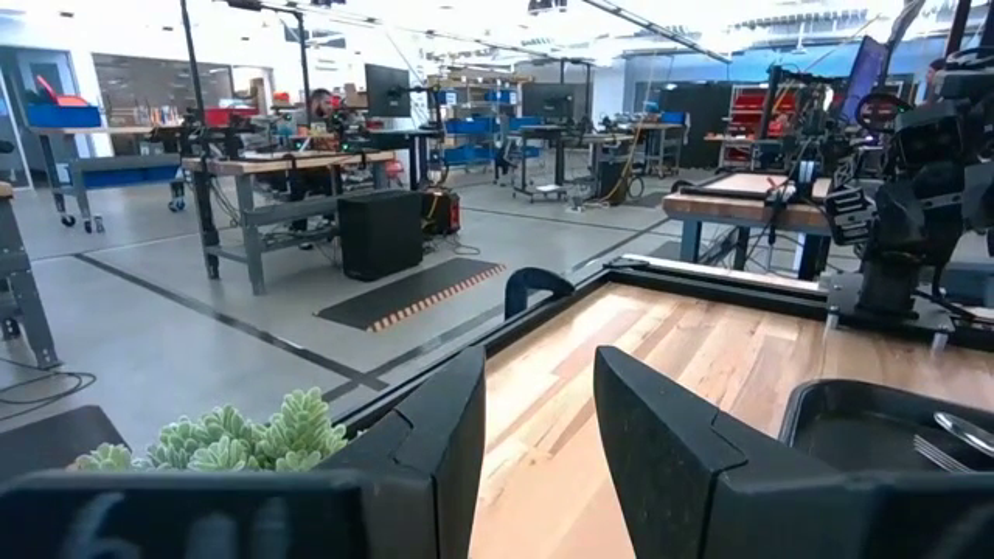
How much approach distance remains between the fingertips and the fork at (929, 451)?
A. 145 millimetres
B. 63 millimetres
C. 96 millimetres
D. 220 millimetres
D
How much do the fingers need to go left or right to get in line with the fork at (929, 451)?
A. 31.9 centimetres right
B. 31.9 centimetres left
A
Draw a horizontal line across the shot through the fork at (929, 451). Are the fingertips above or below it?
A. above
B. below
A
